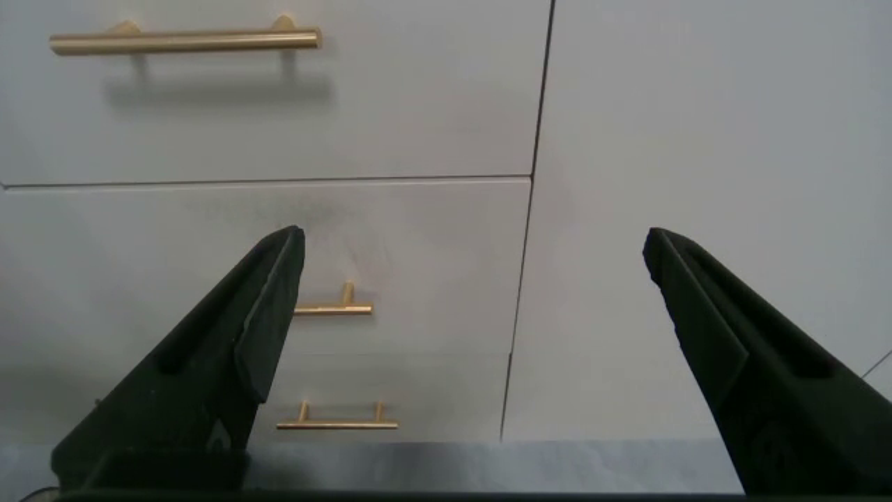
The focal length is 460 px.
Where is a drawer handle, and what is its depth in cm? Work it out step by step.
Position in the image: (121, 41)
Edges: (50, 39), (319, 31)
Apparent size = √((319 − 50)² + (39 − 31)²) = 269 px
Real size ≈ 14.6 cm
Distance = focal length × real size / apparent size = 460 × 14.6 / 269 = 25.0 cm
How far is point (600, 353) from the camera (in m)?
0.528
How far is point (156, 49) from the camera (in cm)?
25.1
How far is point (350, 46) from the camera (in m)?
0.277
